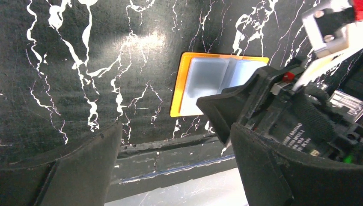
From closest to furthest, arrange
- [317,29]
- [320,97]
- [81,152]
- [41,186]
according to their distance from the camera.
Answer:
[41,186] < [81,152] < [317,29] < [320,97]

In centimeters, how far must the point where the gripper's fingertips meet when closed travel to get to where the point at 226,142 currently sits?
9.3

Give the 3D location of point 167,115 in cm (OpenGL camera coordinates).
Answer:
(-1.7, -1.7, -29.5)

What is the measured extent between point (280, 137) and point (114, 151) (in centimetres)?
15.4

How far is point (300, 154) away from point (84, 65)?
0.210m

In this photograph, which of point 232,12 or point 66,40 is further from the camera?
point 232,12

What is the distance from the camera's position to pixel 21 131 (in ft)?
0.714

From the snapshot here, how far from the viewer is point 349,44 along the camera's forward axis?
131 mm

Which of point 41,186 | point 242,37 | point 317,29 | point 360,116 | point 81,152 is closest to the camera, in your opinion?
point 41,186

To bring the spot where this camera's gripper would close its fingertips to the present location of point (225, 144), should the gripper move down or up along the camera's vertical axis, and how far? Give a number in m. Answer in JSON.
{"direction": "down", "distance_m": 0.028}

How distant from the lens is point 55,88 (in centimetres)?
20.5

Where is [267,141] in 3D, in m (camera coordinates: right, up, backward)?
(0.049, -0.020, -0.101)

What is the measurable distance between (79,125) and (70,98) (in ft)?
0.143

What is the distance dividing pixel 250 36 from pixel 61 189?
279mm

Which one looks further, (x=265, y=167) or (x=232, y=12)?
(x=232, y=12)

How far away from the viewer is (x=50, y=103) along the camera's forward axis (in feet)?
0.696

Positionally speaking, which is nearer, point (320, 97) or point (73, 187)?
point (73, 187)

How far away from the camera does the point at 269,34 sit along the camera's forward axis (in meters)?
0.279

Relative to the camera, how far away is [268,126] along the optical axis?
17.8 centimetres

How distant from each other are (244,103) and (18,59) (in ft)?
0.752

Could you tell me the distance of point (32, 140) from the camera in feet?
0.755

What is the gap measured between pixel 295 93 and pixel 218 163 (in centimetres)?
32.7

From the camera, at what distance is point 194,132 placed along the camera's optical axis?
1.138ft

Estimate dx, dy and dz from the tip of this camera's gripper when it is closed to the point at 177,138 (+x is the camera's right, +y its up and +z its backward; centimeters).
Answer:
(0.1, -4.5, -19.1)

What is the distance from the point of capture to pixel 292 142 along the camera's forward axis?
0.172 m

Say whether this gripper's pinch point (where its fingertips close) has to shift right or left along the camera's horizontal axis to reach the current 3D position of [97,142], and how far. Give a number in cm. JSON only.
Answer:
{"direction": "left", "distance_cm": 4.5}

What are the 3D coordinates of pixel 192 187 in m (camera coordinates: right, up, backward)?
(0.035, -0.208, -0.467)
